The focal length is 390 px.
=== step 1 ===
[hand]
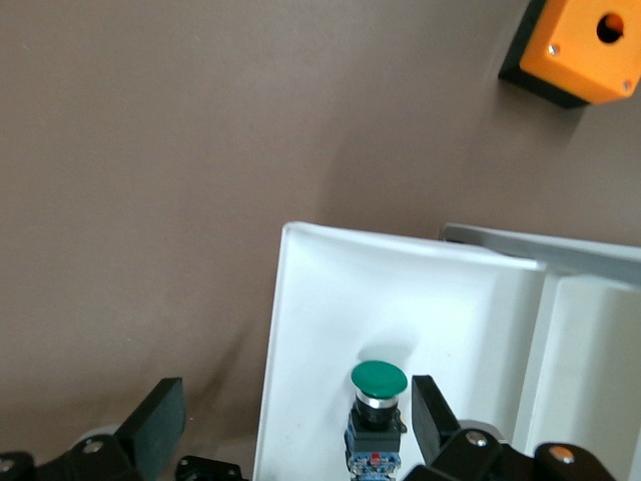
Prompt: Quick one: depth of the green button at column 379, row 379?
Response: Maybe 256 millimetres.

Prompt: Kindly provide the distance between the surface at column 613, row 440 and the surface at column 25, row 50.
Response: 501 millimetres or so.

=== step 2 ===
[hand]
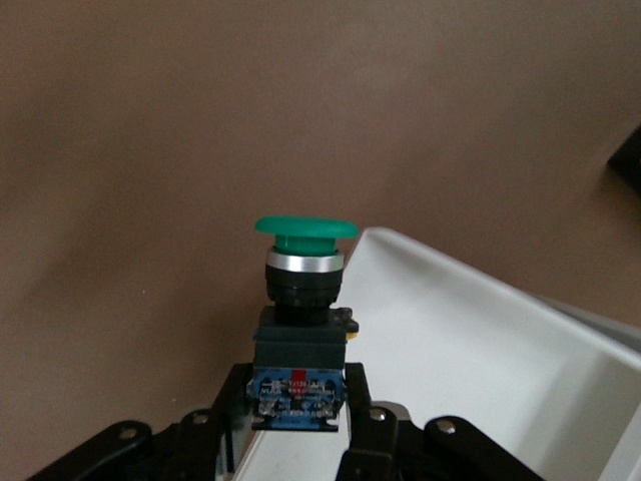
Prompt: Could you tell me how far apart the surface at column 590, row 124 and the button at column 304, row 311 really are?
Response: It's about 324 millimetres.

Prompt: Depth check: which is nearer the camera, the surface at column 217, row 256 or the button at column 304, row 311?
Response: The closer one is the button at column 304, row 311.

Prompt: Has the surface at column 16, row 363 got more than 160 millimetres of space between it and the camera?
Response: Yes.

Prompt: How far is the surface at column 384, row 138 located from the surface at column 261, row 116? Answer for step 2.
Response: The distance is about 100 millimetres.

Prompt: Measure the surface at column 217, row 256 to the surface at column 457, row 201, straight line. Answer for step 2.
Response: The distance is about 203 millimetres.

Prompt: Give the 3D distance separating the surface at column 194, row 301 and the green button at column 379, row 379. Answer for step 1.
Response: It's about 180 millimetres.

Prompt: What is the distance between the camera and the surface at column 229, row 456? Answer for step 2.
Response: 123 millimetres or so.

